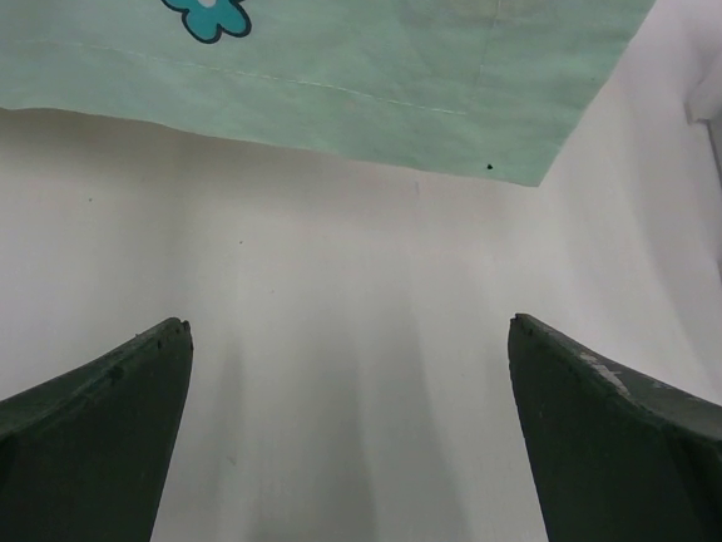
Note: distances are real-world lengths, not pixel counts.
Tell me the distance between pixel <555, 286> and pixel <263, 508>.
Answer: Approx. 13.6 cm
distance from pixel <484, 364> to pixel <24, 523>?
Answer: Approx. 15.6 cm
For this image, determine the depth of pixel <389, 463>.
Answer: Approx. 18.3 cm
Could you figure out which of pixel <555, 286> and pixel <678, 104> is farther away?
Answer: Pixel <678, 104>
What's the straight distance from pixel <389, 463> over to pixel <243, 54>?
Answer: Approx. 13.5 cm
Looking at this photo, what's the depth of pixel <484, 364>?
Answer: Approx. 20.1 cm
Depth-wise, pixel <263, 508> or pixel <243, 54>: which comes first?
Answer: Pixel <243, 54>
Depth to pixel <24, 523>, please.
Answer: Approx. 7.4 cm
